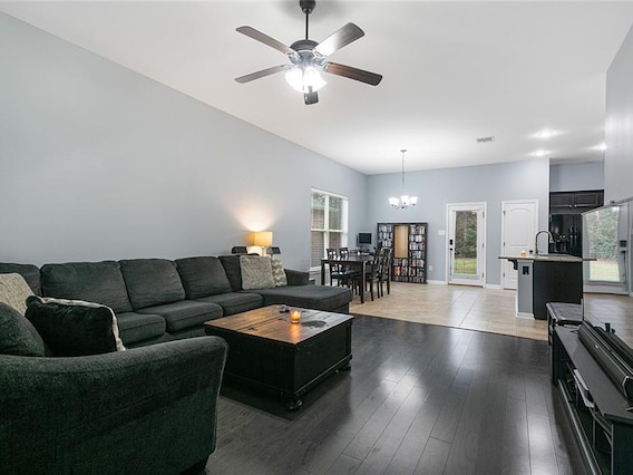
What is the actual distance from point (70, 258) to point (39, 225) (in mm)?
393

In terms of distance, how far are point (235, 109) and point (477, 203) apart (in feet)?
20.1

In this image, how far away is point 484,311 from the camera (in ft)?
16.7

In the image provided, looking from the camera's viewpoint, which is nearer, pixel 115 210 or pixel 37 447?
pixel 37 447

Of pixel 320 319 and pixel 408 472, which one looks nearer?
pixel 408 472

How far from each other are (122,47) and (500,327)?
17.8ft

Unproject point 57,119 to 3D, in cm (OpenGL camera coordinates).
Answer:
(-241, 110, -309)

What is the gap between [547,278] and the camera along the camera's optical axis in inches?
179

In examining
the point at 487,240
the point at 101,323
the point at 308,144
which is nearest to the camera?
the point at 101,323

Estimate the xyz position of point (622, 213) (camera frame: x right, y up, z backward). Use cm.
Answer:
(167, 13, -165)

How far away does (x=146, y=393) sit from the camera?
4.35ft

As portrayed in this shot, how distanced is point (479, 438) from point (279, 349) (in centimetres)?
137

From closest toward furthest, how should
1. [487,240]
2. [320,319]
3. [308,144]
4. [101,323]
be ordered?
1. [101,323]
2. [320,319]
3. [308,144]
4. [487,240]

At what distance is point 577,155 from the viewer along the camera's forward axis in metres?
6.62

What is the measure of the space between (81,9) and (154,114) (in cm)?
125

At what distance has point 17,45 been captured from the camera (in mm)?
2848

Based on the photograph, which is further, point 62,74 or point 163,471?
point 62,74

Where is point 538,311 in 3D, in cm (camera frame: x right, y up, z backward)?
(331, -110, -457)

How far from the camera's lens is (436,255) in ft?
27.1

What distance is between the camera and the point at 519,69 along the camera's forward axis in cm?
328

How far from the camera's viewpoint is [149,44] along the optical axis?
309 centimetres

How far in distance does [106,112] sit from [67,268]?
1.67 meters

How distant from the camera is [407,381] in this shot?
2598 millimetres
